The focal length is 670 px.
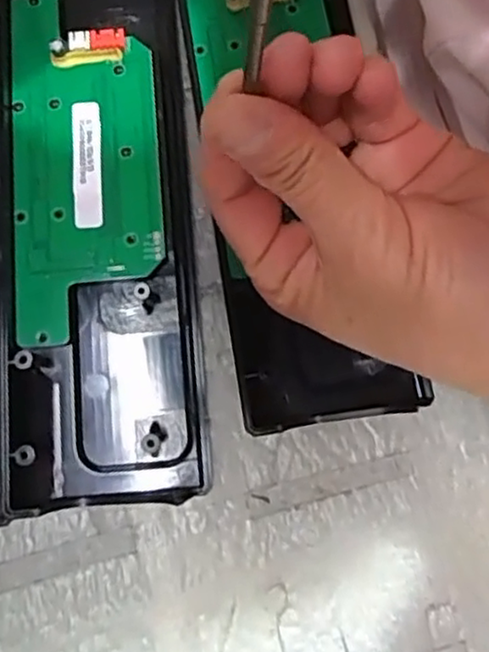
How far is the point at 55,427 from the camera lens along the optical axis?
0.794 feet

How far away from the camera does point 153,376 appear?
0.806ft

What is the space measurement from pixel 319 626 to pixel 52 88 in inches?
8.51

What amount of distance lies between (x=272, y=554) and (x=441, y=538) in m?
0.059

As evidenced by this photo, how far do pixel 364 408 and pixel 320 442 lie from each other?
2.2 centimetres

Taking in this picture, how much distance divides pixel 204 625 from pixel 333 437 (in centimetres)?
7.7

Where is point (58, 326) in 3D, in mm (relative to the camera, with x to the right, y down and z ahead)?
(-67, 0, 238)

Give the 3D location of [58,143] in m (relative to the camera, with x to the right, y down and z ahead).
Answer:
(-0.070, -0.069, 0.244)

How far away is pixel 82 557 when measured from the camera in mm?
243

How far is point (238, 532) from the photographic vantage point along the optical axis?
247 mm

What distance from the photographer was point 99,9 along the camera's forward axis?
0.840 ft

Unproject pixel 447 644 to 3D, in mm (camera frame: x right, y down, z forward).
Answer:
(68, 106, 248)

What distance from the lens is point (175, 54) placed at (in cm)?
26.0

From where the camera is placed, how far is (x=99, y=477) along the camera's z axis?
0.791ft

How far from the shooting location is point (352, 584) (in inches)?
9.79

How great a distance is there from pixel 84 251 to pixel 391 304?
4.78 inches

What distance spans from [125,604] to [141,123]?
6.74 inches

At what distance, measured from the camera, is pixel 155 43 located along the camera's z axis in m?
0.256
